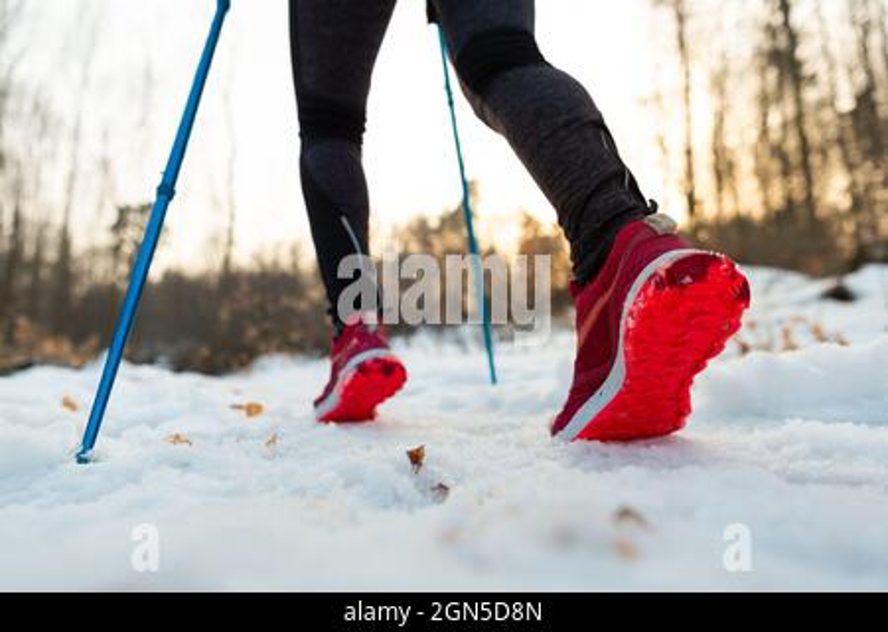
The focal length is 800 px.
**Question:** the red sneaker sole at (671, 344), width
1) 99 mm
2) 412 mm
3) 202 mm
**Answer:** 1)

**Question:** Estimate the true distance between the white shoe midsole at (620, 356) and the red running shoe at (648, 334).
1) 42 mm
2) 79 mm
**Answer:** 1)

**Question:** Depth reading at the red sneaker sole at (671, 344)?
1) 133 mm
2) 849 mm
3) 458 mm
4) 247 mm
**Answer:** 2)

